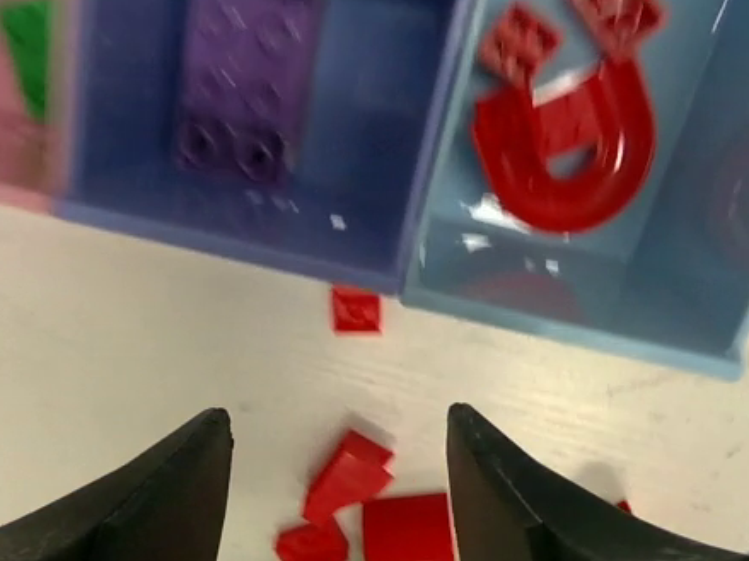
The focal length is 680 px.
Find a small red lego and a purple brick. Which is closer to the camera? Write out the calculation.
Small red lego: at (355, 474), depth ≈ 22.6 cm
Purple brick: at (253, 23), depth ≈ 16.8 cm
Depths: 16.8 < 22.6
Answer: purple brick
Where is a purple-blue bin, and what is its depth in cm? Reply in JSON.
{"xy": [336, 219], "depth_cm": 17.4}
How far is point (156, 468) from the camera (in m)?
0.11
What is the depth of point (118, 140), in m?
0.15
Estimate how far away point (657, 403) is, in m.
0.22
